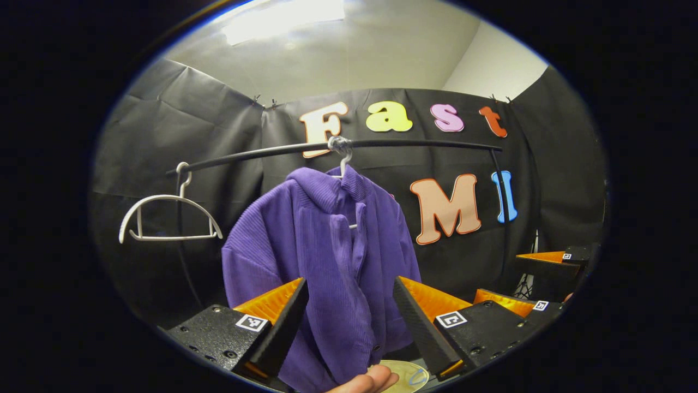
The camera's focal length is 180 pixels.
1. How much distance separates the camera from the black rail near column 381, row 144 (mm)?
325 mm
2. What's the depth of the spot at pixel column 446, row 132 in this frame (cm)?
70.4 cm
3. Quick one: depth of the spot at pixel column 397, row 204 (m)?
0.394 m
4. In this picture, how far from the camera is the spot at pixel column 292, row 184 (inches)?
8.6 in
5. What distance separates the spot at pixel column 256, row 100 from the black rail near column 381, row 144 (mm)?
989 mm
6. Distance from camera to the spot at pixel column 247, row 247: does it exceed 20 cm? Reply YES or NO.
NO
